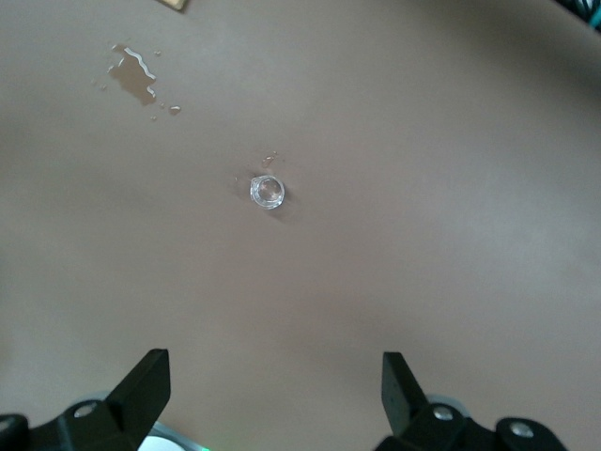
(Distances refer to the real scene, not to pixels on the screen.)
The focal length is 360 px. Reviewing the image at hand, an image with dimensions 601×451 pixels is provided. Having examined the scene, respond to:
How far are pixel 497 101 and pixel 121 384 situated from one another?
0.609m

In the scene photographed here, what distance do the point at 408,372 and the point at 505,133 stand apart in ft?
1.785

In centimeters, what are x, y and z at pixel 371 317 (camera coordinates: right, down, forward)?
(11.5, 15.1, 61.1)

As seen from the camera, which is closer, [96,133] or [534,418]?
[96,133]

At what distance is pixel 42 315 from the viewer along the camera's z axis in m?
0.626

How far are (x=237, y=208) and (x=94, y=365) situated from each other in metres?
0.387

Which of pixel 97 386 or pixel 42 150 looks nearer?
pixel 42 150

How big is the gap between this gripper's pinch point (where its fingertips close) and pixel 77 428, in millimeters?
83

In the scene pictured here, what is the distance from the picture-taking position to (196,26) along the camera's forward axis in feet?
1.775

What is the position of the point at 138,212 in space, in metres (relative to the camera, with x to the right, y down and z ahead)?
(-0.269, -0.024, 0.592)

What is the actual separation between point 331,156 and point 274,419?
472 mm

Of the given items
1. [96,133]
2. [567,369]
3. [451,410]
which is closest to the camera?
[451,410]

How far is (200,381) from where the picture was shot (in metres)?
0.640

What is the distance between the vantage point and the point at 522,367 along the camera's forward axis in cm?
62.0

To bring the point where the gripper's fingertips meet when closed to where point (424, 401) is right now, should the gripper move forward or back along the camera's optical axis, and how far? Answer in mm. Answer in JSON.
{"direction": "back", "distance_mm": 50}

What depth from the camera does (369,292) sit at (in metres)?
0.604

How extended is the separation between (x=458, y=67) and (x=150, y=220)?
1.763 feet

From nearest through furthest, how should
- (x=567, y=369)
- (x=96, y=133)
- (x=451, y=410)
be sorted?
(x=451, y=410) → (x=96, y=133) → (x=567, y=369)

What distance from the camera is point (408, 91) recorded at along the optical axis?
549 mm

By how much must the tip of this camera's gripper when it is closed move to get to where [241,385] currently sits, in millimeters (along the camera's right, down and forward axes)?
(-97, 220, 475)

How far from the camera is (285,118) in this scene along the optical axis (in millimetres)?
560

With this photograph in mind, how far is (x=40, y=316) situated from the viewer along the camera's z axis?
24.67 inches

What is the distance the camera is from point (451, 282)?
1.962 feet

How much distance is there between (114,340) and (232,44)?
531mm

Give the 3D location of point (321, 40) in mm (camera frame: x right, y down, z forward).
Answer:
(28, -278, 540)

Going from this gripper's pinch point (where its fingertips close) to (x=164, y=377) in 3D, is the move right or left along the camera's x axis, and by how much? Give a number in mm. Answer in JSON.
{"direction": "left", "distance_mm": 45}
